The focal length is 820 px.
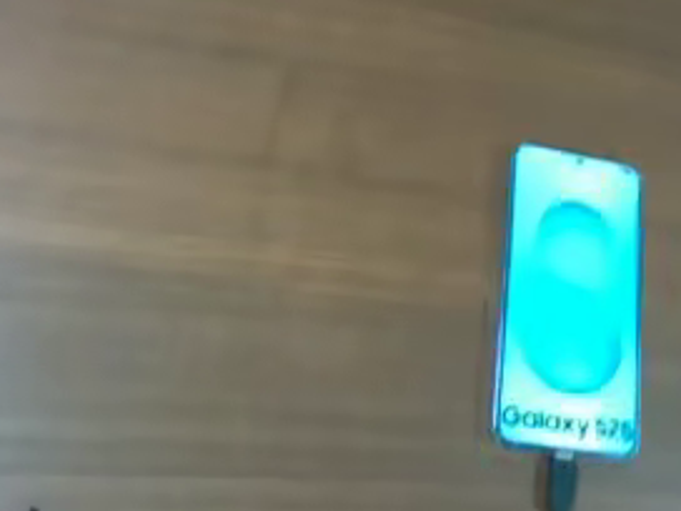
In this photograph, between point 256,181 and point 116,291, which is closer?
point 116,291

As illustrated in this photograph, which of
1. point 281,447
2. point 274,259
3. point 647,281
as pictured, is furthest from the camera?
point 647,281

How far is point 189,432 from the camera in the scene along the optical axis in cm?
33.4

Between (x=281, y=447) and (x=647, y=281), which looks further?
(x=647, y=281)

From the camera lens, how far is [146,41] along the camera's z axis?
1.256 feet

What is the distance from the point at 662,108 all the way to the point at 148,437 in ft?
1.011

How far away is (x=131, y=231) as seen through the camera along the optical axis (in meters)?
0.355

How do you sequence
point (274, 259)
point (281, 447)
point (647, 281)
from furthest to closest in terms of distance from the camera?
point (647, 281)
point (274, 259)
point (281, 447)

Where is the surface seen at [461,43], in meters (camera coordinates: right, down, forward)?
(0.063, -0.108, 0.414)

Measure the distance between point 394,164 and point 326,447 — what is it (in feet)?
0.444

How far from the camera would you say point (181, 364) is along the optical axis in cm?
34.1

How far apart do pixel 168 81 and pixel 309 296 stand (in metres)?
0.116

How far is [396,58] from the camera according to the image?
405mm

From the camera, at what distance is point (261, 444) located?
33.7cm

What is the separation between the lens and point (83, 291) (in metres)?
0.344

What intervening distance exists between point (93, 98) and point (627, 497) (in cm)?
29.8

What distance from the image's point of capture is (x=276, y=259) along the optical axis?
1.189 feet

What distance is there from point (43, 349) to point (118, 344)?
0.091ft

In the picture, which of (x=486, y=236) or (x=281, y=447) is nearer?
(x=281, y=447)

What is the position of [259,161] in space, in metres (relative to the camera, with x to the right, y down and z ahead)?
(-0.035, -0.042, 0.375)

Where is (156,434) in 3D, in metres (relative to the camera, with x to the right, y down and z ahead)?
(-0.072, 0.071, 0.332)

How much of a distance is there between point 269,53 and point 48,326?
6.23 inches

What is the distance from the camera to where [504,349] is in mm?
362
